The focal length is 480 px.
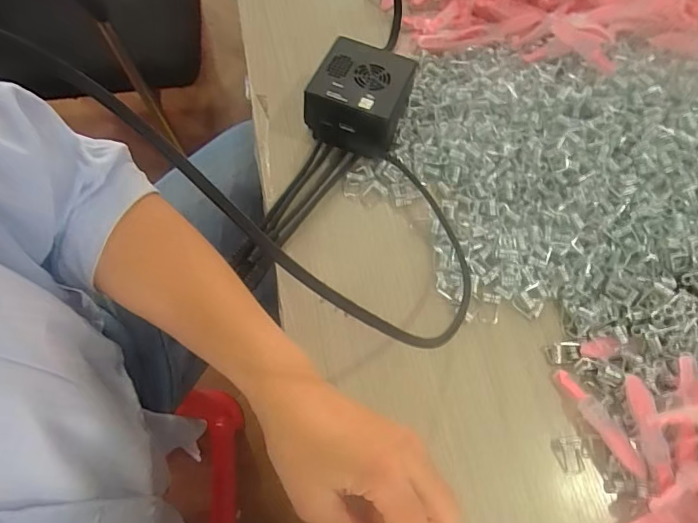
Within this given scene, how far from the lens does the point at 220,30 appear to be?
167.7 centimetres

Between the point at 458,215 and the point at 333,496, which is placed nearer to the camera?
the point at 333,496

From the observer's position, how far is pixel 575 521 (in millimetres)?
284

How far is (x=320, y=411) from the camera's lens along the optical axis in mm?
248

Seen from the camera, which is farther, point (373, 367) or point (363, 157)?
point (363, 157)

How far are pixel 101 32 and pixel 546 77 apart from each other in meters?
0.730

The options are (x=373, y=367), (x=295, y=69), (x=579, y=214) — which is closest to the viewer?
(x=373, y=367)

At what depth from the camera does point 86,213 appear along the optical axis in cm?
29.0

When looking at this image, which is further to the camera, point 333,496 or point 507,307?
point 507,307

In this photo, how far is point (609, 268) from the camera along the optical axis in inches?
14.05

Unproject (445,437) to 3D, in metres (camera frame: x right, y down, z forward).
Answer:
(0.064, 0.116, 0.305)

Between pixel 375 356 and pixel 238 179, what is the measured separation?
221 mm

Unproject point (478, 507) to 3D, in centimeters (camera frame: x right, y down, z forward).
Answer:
(8.1, 15.3, 28.7)

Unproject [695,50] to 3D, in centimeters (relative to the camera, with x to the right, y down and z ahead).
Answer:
(30.3, -18.4, 40.6)

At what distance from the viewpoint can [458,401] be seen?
0.316 meters

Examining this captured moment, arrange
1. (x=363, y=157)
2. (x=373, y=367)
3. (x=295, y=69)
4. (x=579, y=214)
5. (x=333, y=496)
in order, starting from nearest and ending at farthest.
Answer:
(x=333, y=496) → (x=373, y=367) → (x=579, y=214) → (x=363, y=157) → (x=295, y=69)

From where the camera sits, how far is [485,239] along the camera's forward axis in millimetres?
370

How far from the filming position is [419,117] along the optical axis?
42.9 centimetres

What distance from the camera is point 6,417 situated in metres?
0.220

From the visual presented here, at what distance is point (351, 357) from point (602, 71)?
32.6cm

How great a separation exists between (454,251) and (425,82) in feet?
0.596

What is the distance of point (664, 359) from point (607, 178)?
148mm

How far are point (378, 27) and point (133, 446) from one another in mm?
434
